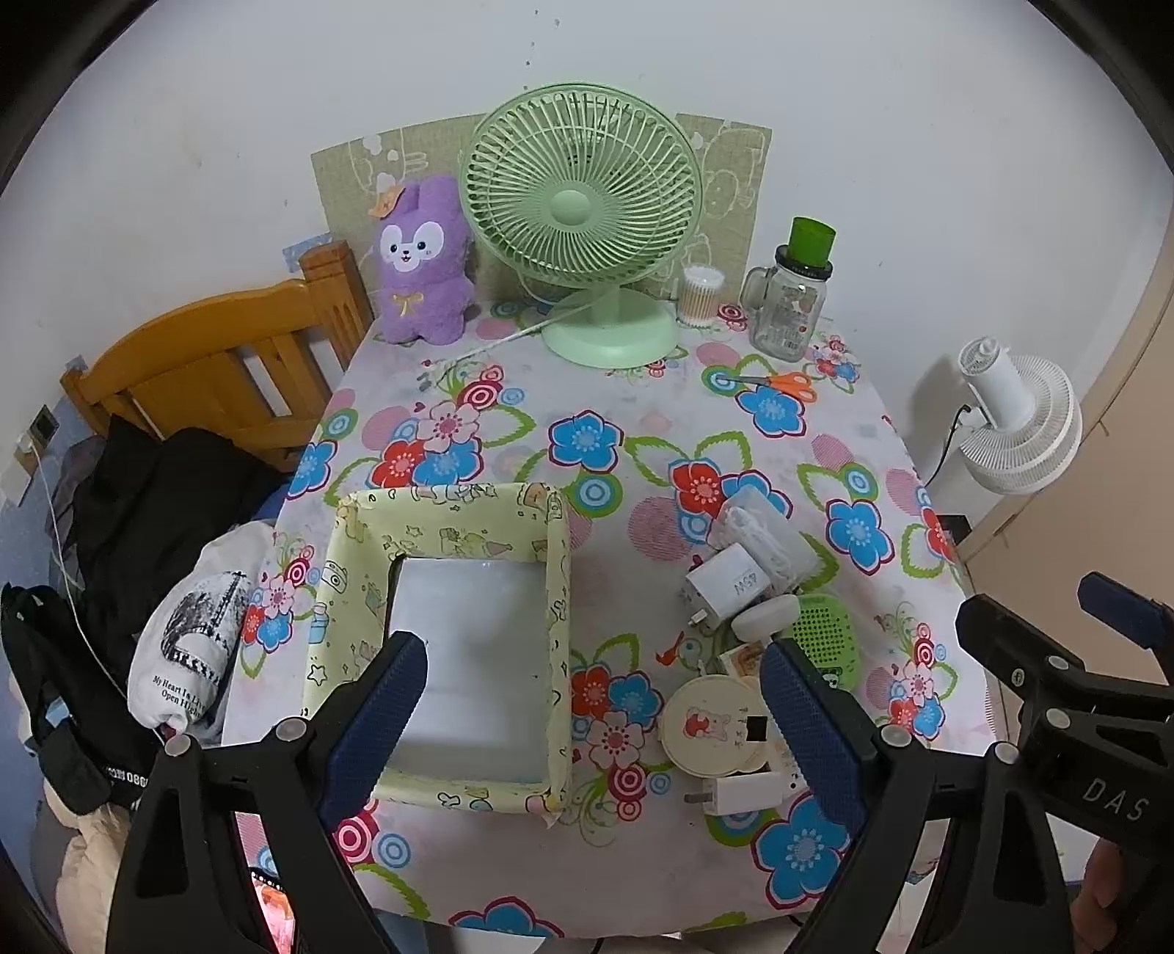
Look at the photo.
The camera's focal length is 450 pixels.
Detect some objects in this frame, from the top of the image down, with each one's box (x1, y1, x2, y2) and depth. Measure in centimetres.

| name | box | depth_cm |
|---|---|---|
| green desk fan | [460, 84, 701, 368] | 29.7 |
| purple plush toy | [375, 175, 475, 345] | 44.9 |
| glass jar | [740, 217, 836, 363] | 46.7 |
| cotton swab container | [677, 265, 725, 328] | 53.9 |
| orange scissors | [727, 372, 817, 404] | 50.2 |
| white charger | [684, 542, 771, 634] | 32.9 |
| green plastic basket | [783, 594, 859, 691] | 32.6 |
| white charger | [685, 771, 792, 815] | 23.6 |

